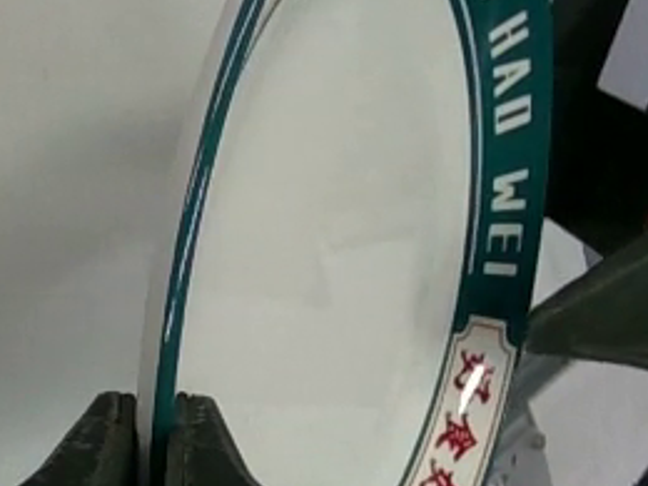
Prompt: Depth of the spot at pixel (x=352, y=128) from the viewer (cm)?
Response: 19.5 cm.

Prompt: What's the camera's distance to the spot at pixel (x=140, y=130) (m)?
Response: 0.416 m.

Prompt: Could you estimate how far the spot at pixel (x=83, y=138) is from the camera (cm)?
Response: 39.0 cm.

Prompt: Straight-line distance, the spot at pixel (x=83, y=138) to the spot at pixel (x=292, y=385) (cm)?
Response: 22.5 cm.

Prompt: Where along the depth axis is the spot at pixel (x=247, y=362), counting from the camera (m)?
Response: 0.179 m.

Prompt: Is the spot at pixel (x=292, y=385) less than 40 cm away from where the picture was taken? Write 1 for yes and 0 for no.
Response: 1

